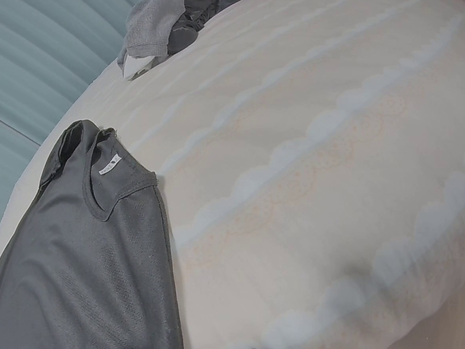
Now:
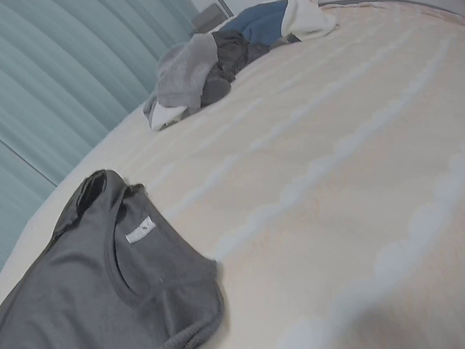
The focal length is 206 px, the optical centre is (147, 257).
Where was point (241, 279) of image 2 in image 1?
[176, 183]
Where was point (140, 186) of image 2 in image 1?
[111, 130]
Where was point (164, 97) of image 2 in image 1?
[132, 49]
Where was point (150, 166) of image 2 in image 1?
[122, 112]
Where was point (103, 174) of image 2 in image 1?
[80, 125]
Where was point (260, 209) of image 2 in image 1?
[195, 133]
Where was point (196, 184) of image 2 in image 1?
[154, 122]
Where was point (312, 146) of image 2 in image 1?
[244, 81]
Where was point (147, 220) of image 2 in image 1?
[115, 156]
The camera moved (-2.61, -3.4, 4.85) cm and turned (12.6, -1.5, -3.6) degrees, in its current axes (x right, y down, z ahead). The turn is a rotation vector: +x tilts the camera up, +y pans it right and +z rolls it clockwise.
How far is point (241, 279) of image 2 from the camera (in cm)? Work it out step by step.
Match in image 1: (176, 183)
Lens distortion: too large to triangulate
Depth by eye ≈ 11.4 cm
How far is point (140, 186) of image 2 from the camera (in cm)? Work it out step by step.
Match in image 1: (111, 130)
Lens distortion: too large to triangulate
Depth by eye ≈ 26.6 cm
